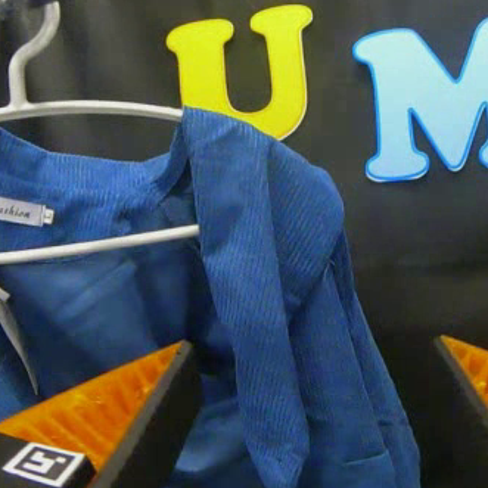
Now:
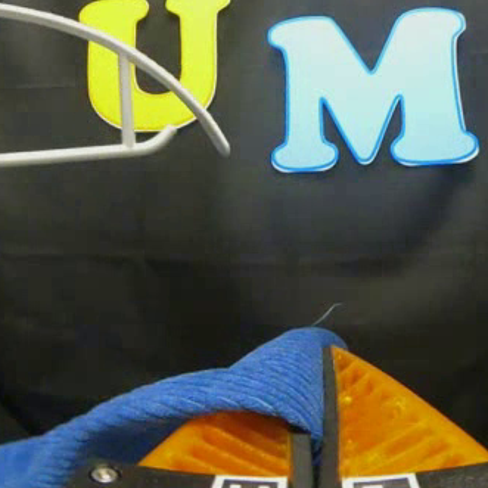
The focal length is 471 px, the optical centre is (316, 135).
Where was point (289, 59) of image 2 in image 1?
[376, 73]
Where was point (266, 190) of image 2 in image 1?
[362, 200]
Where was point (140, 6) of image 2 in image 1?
[225, 28]
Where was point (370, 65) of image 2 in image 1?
[455, 74]
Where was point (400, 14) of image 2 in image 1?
[479, 21]
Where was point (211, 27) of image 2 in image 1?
[297, 45]
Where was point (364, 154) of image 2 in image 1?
[454, 161]
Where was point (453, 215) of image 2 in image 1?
out of view
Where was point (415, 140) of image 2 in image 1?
out of view
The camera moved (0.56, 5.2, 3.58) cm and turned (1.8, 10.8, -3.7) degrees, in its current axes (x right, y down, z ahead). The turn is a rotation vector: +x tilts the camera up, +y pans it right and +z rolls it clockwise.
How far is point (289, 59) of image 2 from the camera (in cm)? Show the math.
Match in image 1: (376, 73)
Lens distortion: too large to triangulate
Depth by eye: about 82.7 cm
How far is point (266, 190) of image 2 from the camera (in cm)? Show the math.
Match in image 1: (362, 200)
Lens distortion: too large to triangulate
Depth by eye: about 81.9 cm
